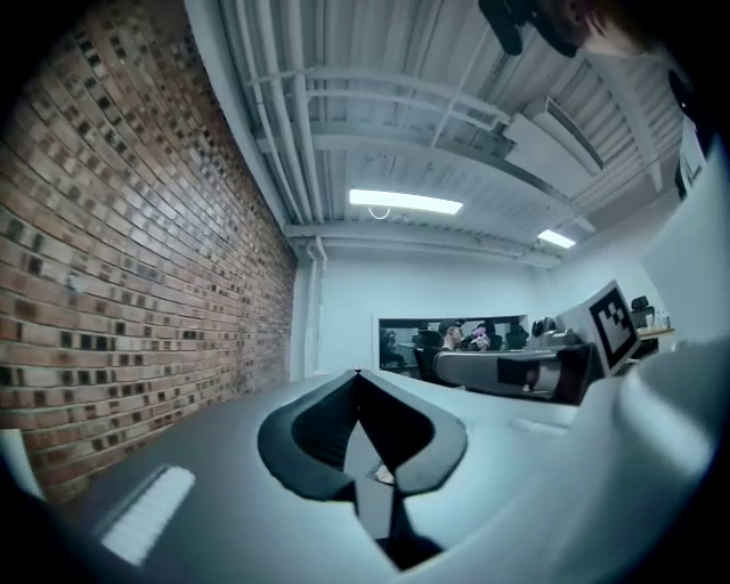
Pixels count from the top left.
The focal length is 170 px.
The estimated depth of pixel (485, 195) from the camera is 196.4 cm.
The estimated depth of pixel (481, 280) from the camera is 291.9 cm.
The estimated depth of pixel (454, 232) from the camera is 275.4 cm.
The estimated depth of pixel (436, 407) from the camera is 5.5 cm.
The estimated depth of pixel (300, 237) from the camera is 233.5 cm.
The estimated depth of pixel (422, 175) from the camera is 182.5 cm.
